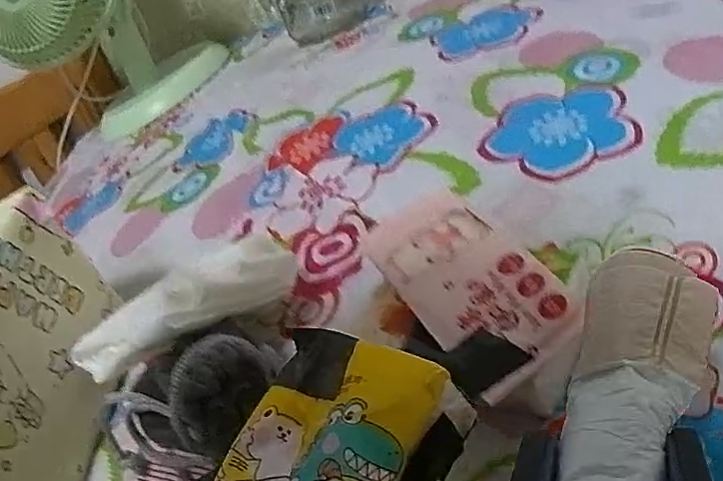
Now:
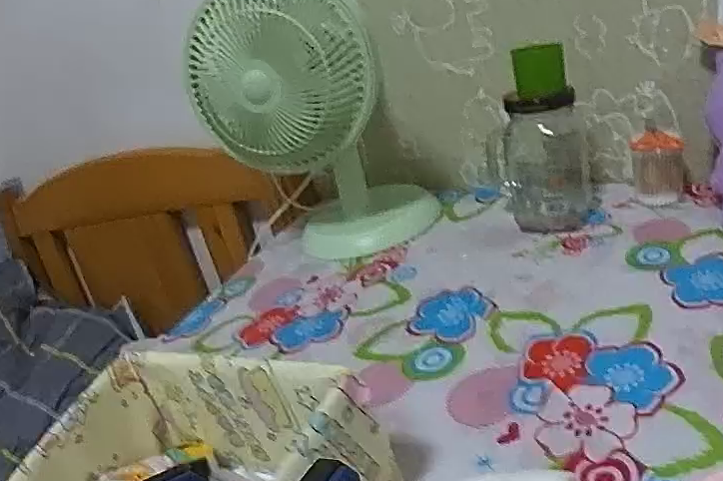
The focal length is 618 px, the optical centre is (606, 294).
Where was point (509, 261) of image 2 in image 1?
[280, 75]
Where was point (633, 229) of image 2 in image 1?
[410, 10]
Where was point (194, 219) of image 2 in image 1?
[22, 158]
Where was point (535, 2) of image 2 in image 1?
out of view
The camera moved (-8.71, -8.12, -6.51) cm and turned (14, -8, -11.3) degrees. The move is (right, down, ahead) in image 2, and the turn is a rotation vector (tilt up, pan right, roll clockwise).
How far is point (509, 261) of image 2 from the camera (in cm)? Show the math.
Match in image 1: (280, 75)
Lens distortion: too large to triangulate
Estimated depth ≈ 58.0 cm
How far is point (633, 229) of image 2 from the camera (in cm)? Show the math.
Match in image 1: (410, 10)
Lens distortion: too large to triangulate
Estimated depth ≈ 61.4 cm
